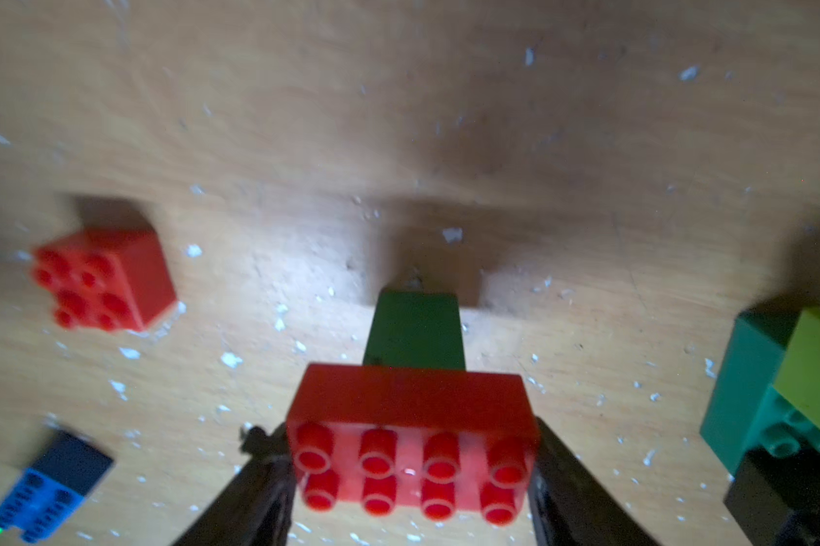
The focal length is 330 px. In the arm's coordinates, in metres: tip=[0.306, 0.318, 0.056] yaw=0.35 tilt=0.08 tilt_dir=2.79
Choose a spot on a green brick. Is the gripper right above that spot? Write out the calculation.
Green brick: pixel (752, 419)
Spot straight below the gripper: (404, 437)
Gap right in the picture: about 0.129 m
Gap up in the picture: about -0.019 m (as if seen from straight overhead; perspective puts the point's pixel above the landing spot)
Picture right, in the arm's axes = (cos(yaw), sin(yaw)) = (cos(0.35), sin(0.35)) = (0.939, 0.343)
Picture up, in the arm's axes = (-sin(yaw), cos(yaw)) = (-0.343, 0.939)
Move = gap right * picture right + gap up * picture up = 0.129 * (0.939, 0.343) + (-0.019) * (-0.343, 0.939) = (0.128, 0.026) m
Goal = tip + move = (0.306, 0.318) + (0.128, 0.026) = (0.434, 0.344) m
Length of the move = sqrt(0.128^2 + 0.026^2) = 0.131 m
Lined up (within 0.02 m)? 0.131 >= 0.02, so no
